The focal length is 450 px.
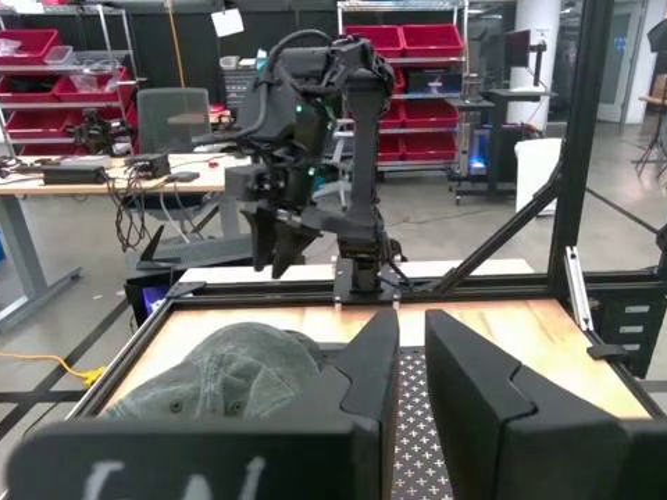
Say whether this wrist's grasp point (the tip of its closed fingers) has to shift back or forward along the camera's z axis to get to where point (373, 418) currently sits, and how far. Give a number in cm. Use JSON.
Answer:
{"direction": "back", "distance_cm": 4.9}

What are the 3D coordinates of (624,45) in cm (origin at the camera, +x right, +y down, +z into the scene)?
(329.4, -232.5, 479.9)

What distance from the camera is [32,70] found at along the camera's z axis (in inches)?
147.05

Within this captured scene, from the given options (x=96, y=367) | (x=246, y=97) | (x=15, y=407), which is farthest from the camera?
(x=96, y=367)

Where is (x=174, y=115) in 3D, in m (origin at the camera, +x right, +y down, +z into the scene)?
(-1.005, -0.853, 2.963)

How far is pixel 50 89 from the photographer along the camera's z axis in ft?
12.684

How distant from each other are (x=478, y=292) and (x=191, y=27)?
4.512 metres

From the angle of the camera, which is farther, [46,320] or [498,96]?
[498,96]

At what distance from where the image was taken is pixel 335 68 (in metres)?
0.529

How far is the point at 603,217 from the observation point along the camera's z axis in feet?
11.311

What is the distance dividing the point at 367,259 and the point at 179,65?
439.1cm

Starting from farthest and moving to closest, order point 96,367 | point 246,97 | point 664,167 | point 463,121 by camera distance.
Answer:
point 664,167
point 463,121
point 96,367
point 246,97

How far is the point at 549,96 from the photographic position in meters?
3.455

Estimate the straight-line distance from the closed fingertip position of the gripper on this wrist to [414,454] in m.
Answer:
0.467

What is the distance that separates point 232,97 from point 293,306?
13.721 feet

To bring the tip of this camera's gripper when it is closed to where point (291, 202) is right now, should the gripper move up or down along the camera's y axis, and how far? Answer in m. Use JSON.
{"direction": "up", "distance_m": 0.077}

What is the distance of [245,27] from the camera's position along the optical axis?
175.26 inches

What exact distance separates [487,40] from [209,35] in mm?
2619

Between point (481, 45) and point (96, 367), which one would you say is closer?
point (96, 367)

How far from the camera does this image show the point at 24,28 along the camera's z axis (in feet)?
13.294

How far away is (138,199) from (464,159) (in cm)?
273.7

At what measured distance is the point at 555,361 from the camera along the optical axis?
653mm

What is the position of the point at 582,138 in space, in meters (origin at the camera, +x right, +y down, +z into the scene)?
(0.408, -0.183, 0.701)

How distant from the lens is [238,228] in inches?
95.20

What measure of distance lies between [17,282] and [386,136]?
119.38 inches

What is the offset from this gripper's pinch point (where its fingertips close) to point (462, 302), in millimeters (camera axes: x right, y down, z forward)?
(223, 78, 722)

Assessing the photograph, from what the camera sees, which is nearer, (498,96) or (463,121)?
(498,96)
